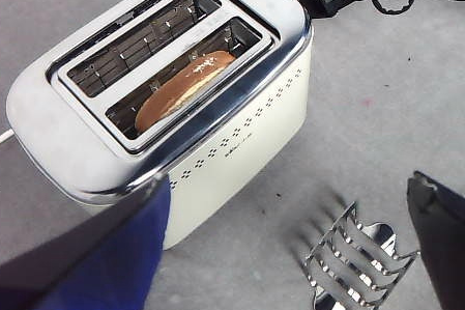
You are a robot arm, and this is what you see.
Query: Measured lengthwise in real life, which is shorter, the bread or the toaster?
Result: The bread
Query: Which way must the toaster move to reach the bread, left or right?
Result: Right
